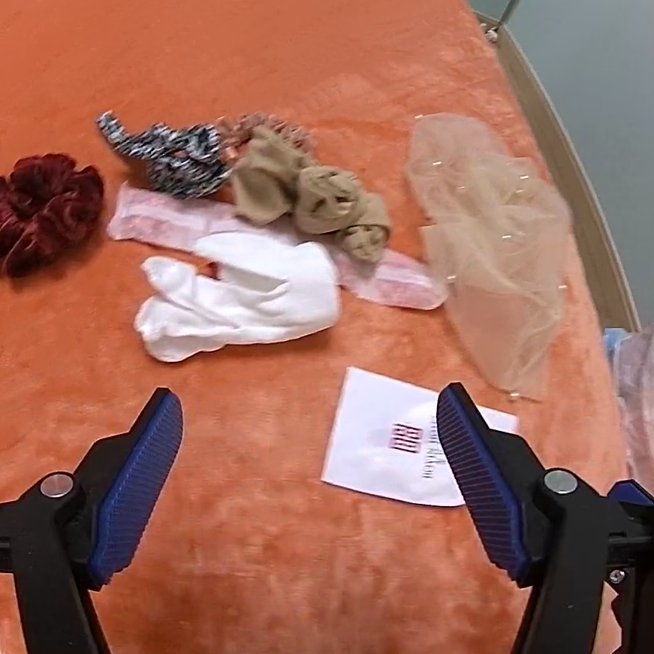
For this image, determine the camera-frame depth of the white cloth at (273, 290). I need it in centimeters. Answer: 23.7 cm
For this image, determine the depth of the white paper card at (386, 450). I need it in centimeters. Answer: 23.3 cm
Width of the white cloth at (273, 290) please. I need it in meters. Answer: 0.058 m
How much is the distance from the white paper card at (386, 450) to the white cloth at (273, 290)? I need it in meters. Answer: 0.105 m
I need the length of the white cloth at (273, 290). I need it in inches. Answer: 4.0 in
